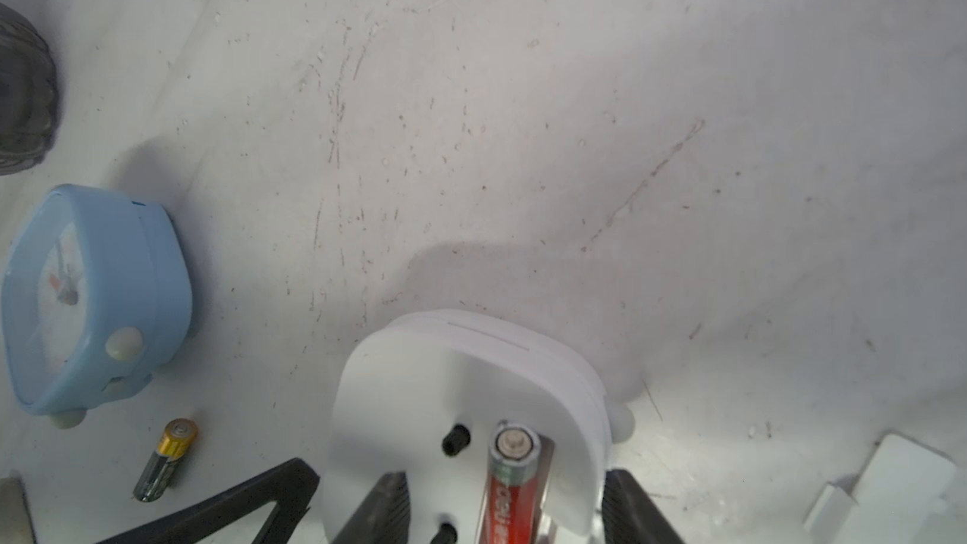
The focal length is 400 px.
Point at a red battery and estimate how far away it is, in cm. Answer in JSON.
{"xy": [514, 450], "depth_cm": 10.6}
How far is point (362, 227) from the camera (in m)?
0.175
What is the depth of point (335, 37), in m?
0.176
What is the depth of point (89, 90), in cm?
24.2
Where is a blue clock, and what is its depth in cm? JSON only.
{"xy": [97, 284], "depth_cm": 17.1}
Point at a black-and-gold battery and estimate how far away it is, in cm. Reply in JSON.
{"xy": [181, 430], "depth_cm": 21.2}
